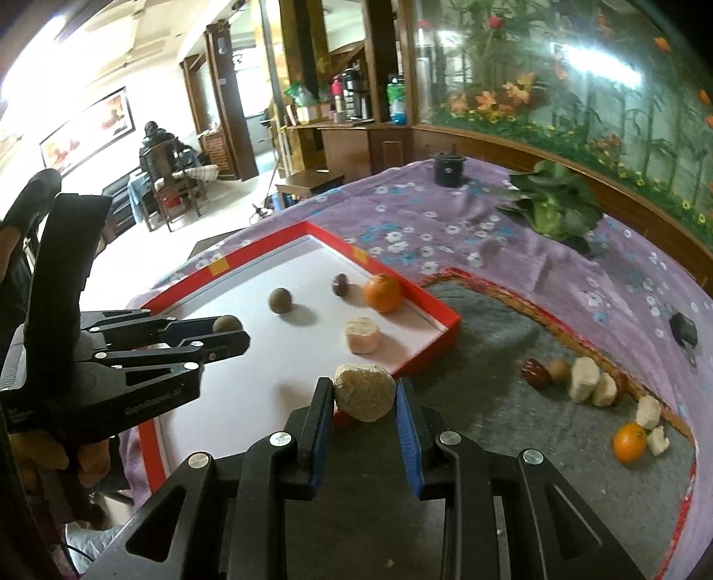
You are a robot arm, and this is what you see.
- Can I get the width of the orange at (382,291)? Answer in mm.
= 33
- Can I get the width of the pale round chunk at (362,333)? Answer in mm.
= 27
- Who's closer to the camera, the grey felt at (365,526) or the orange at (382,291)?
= grey felt
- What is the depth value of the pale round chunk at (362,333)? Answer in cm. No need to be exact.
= 21
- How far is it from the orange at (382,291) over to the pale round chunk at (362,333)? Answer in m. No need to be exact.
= 0.05
